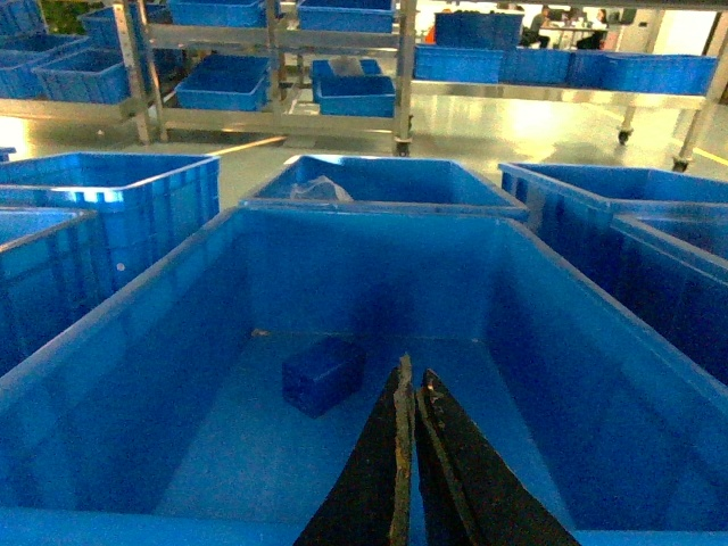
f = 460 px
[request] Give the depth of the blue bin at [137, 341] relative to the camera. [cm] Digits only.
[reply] 28.5
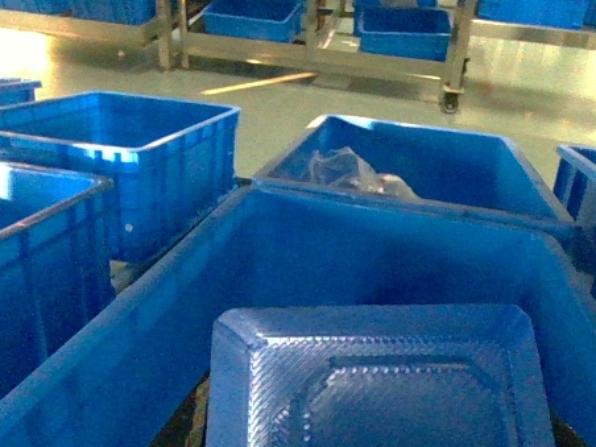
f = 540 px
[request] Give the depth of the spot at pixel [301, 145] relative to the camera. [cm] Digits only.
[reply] 79.2
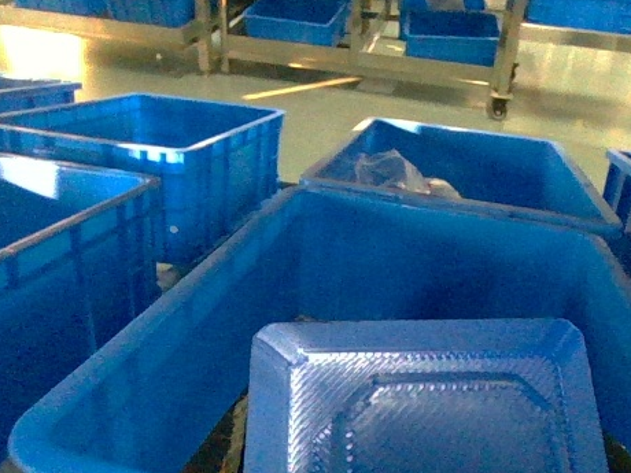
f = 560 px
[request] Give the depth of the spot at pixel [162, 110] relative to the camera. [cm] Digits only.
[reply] 113.9
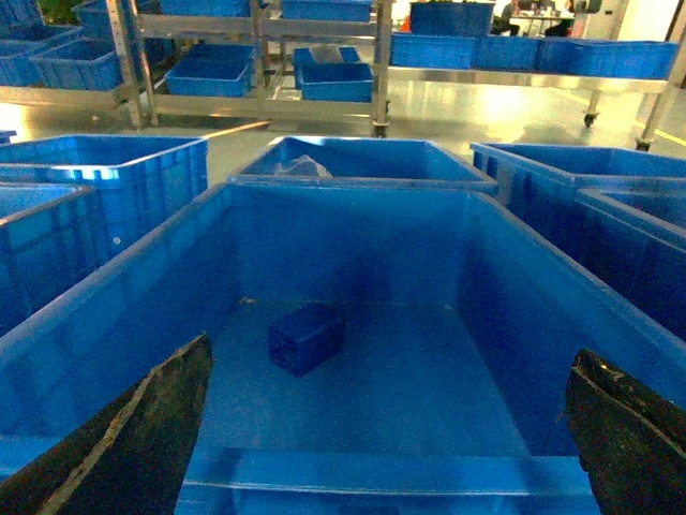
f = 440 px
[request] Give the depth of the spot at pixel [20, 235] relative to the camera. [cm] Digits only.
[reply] 38.5
